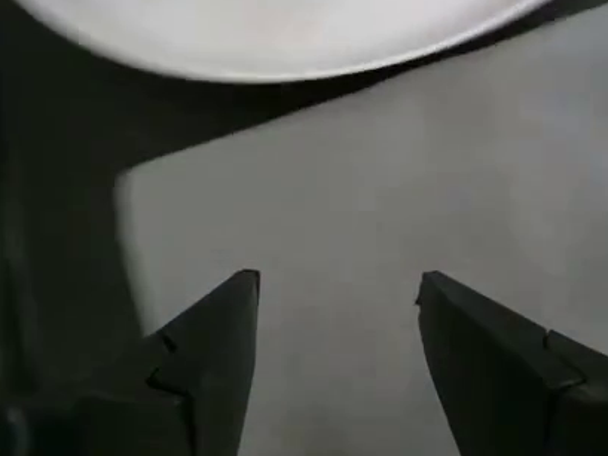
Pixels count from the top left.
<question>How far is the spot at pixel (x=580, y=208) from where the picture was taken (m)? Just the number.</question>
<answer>0.132</answer>
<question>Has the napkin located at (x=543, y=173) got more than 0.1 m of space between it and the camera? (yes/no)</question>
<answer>yes</answer>
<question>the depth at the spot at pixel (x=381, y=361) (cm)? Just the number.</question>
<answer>14.0</answer>
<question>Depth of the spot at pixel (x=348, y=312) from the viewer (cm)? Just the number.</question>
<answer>14.2</answer>
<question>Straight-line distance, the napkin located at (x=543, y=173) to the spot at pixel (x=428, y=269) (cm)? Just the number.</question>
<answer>4.2</answer>
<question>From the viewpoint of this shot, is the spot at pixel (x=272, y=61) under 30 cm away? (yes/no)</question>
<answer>yes</answer>
